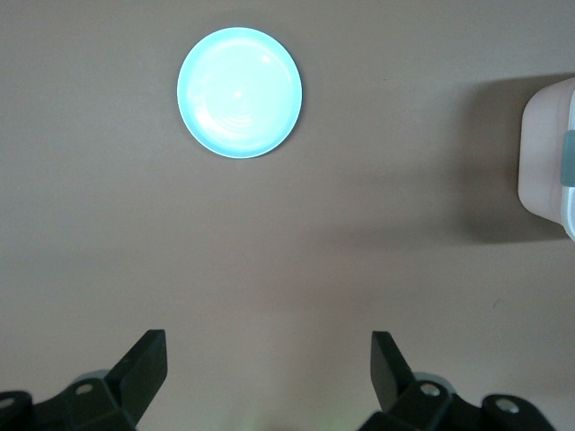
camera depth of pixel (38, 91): 53.3 cm
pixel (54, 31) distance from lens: 51.5 cm
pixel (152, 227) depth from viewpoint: 57.6 cm
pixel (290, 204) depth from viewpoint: 56.4 cm
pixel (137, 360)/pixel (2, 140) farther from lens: Pixel (2, 140)
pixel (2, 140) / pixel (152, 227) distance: 26.9 cm
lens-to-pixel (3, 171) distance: 56.0 cm
